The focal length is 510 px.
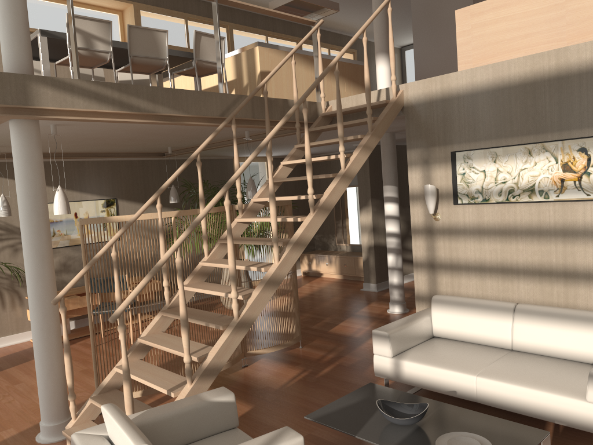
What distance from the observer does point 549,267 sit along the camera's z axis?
420 centimetres

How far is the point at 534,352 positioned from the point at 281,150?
221 inches

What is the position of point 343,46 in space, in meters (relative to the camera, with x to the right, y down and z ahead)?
(1.05, -3.91, 11.39)

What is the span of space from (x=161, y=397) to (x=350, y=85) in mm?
5194

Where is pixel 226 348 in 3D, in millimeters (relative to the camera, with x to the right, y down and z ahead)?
(-482, 862, 3516)

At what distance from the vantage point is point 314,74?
7.16 meters

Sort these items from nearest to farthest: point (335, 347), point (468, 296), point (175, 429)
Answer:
point (175, 429) < point (468, 296) < point (335, 347)

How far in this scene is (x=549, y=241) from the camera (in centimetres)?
419

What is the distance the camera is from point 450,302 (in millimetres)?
4385

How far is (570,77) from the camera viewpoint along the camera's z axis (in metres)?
3.95

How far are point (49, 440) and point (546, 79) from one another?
15.5 ft

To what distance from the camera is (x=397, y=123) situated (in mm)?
5693

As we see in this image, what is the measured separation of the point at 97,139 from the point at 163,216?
2079 mm

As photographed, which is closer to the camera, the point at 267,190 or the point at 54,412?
the point at 54,412

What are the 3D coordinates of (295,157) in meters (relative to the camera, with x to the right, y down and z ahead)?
(-0.01, -0.66, 5.28)

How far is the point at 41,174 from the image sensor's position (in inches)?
151

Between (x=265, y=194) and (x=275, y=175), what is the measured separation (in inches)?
9.4

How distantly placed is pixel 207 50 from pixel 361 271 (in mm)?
4994

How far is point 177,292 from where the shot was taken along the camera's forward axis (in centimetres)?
436

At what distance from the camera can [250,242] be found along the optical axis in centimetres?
427

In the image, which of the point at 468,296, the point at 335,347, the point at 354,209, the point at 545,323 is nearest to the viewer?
the point at 545,323

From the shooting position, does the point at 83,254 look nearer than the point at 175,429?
No

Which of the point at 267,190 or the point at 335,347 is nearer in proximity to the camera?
the point at 267,190
